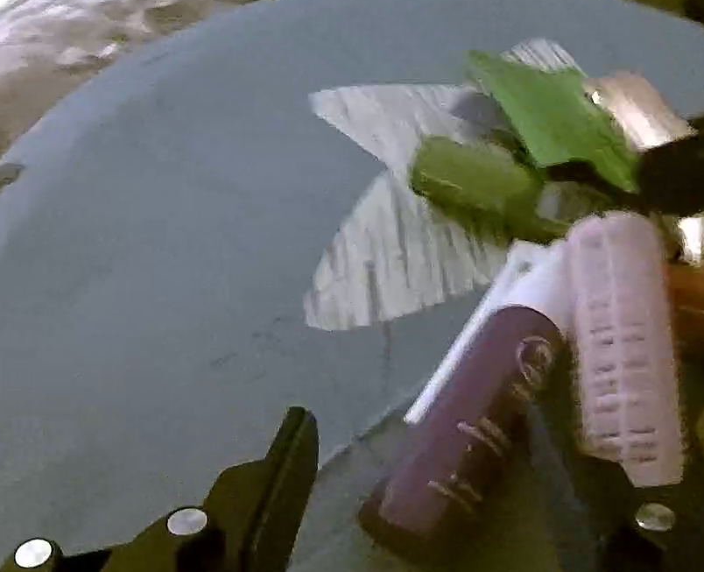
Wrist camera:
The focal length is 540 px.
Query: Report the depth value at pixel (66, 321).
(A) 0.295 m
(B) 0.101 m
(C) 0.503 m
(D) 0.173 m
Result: D
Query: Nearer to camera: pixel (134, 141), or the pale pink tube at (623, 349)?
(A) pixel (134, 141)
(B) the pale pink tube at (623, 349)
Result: B
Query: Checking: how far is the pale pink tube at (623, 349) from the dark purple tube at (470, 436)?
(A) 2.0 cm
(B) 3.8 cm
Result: B
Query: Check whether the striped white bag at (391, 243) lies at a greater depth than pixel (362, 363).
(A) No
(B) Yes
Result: B
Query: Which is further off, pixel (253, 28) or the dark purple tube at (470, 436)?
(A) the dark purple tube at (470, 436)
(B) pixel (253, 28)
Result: B
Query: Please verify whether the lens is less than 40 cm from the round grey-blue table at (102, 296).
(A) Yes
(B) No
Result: A
